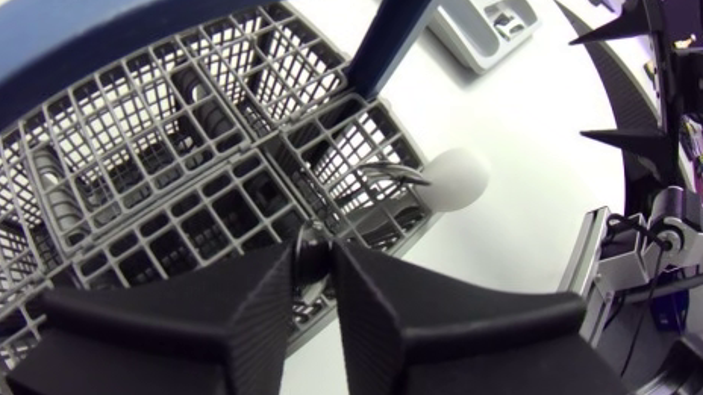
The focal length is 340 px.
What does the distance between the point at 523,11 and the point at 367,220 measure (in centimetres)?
55.9

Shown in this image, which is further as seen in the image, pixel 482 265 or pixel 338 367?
pixel 482 265

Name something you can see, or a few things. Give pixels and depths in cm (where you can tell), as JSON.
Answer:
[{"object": "basket", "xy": [147, 170]}, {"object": "white spoon", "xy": [459, 182], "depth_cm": 13.9}]

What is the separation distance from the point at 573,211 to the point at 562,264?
0.270 ft

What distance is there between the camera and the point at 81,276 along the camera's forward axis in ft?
0.306

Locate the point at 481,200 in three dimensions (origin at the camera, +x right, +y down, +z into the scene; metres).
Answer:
(0.132, 0.005, 0.333)

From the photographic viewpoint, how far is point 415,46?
1.198 feet

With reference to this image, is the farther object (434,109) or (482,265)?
(434,109)

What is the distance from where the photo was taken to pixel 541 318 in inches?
1.70

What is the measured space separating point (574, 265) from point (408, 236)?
0.330 meters

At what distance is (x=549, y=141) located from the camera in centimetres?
41.6

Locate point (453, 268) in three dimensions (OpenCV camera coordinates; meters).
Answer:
(0.093, 0.066, 0.299)

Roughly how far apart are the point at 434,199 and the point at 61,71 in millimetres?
139

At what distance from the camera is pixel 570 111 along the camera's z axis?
0.472 meters

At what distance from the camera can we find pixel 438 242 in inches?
11.80

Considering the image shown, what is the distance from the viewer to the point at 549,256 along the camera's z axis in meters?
0.354

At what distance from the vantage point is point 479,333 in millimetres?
42
